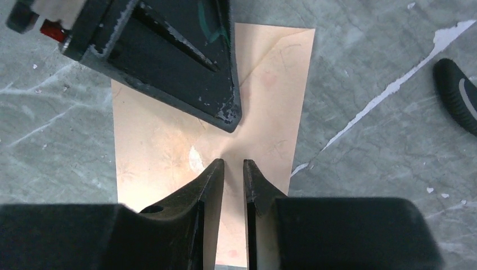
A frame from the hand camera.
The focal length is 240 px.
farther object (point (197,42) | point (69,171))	Point (69,171)
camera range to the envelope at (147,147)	15.4 cm
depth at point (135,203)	16.6 cm
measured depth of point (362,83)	13.7 cm
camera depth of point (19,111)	15.1 cm
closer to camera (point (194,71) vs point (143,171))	Point (194,71)
